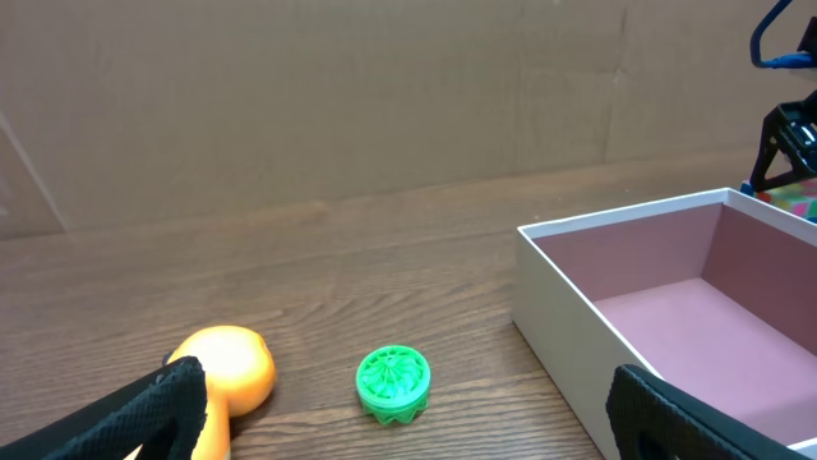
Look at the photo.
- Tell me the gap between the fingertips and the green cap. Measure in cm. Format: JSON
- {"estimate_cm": 20.0}
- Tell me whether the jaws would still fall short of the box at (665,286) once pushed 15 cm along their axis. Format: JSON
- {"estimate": true}
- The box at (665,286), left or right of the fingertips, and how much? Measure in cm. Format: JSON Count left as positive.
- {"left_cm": -23.1}
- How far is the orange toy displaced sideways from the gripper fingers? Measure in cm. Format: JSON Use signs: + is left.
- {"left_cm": 12.0}
